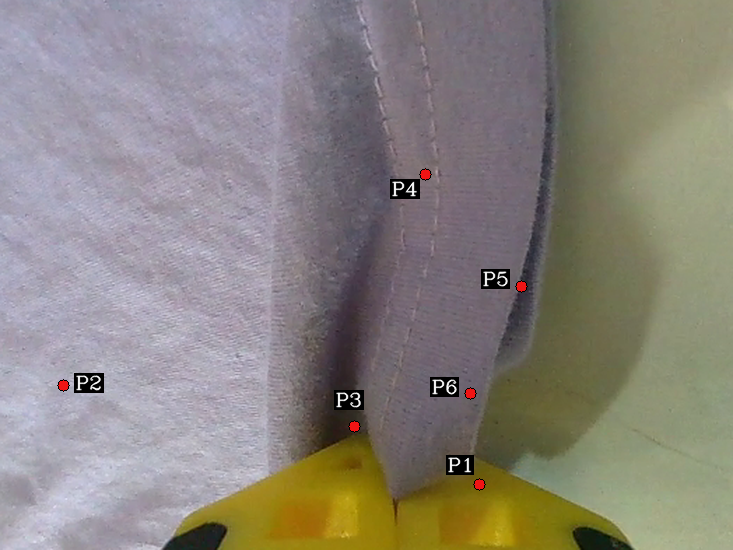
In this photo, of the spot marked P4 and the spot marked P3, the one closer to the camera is the spot marked P4.
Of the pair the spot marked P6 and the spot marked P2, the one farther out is the spot marked P2.
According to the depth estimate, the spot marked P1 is 7.4 centimetres from the camera.
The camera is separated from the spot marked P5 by 7.9 centimetres.
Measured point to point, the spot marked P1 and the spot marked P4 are 4.3 centimetres apart.
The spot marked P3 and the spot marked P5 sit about 4.3 centimetres from each other.
